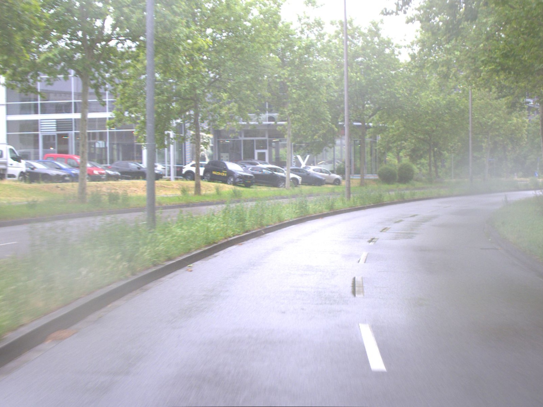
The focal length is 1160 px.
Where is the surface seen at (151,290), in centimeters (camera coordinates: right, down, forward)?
(-166, 120, 1610)

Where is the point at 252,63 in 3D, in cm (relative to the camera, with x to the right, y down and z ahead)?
(-97, -706, 5916)

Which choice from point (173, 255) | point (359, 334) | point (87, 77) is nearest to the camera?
point (359, 334)

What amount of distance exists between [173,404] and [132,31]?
116ft

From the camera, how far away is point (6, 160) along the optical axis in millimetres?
64190

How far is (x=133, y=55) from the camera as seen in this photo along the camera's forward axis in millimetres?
48331

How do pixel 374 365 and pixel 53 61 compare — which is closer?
pixel 374 365

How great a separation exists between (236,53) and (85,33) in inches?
584

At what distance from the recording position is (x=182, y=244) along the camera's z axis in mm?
20323

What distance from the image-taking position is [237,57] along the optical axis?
57.9 m

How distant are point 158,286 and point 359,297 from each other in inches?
117

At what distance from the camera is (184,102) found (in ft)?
203

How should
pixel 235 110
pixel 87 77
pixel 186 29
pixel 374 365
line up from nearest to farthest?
pixel 374 365 → pixel 186 29 → pixel 87 77 → pixel 235 110

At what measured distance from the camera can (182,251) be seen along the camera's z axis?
19.5 meters

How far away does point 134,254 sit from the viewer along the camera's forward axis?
1628 centimetres

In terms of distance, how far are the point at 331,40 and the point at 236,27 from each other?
710 inches

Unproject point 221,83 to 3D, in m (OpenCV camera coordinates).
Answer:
(-2.60, -6.22, 60.71)

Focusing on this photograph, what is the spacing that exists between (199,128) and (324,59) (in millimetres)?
12023

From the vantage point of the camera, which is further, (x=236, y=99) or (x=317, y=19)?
(x=317, y=19)

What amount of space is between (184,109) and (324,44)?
1284 centimetres

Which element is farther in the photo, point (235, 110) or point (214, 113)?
point (235, 110)

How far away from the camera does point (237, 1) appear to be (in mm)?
57330

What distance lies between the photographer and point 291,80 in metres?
72.8
